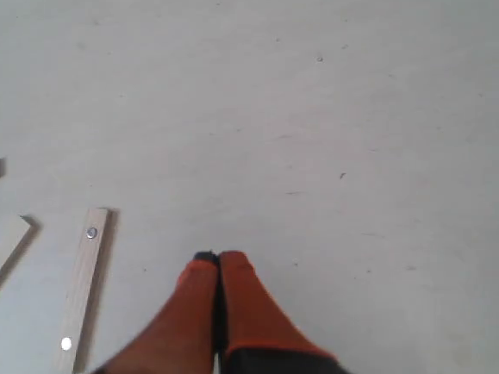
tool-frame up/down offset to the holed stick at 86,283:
down: 113 mm
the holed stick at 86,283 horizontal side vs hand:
left
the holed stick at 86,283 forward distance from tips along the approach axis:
161 mm
